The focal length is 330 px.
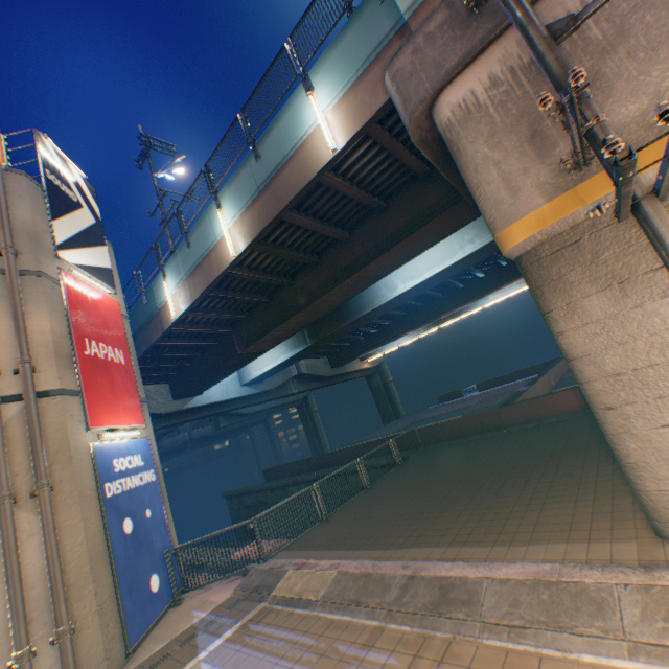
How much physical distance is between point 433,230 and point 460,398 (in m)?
28.5

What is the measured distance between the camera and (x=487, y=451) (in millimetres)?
11984

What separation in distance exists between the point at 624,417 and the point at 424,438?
12632 mm

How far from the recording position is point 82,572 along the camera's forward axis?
259 inches

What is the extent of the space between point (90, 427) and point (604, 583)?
9.90 meters

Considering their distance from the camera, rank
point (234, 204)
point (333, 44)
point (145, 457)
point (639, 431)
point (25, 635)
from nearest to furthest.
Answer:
point (639, 431) → point (25, 635) → point (333, 44) → point (145, 457) → point (234, 204)

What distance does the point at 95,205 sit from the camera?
39.2 feet

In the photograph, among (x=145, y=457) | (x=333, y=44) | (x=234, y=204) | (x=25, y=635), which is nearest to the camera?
(x=25, y=635)

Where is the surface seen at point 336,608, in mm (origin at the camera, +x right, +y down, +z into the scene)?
(28, 4922, 6000)

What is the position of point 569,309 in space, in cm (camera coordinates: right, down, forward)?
(354, -37, 504)

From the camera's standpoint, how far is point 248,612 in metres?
7.07

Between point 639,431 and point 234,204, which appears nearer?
point 639,431

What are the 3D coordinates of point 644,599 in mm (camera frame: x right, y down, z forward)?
(3462, 2960, 3736)

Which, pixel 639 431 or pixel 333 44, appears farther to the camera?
pixel 333 44

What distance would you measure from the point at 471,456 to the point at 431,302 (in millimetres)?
17854

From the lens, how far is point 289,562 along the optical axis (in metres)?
8.23

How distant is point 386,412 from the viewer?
141 feet

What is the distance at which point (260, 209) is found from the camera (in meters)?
10.6

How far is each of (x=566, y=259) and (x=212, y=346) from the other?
17.9 m

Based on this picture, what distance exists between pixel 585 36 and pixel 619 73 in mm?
776

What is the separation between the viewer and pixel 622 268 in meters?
4.63

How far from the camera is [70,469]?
23.2 ft

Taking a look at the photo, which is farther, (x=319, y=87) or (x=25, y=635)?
(x=319, y=87)
